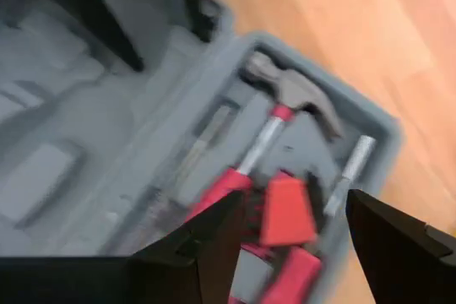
Operator: For a student exercise: find the displacement, in the gripper frame, from the fingertips to the screwdriver seen at (287,291). In inches, please. Digits only. Positive means right and up and forward.
Robot: 0.0, -2.8, 0.8
Operator: For a student exercise: find the displacement, in the gripper frame, from the fingertips to the hammer. In inches, please. Digits only. Count right and up and forward as positive.
Robot: 0.3, 1.2, 3.0
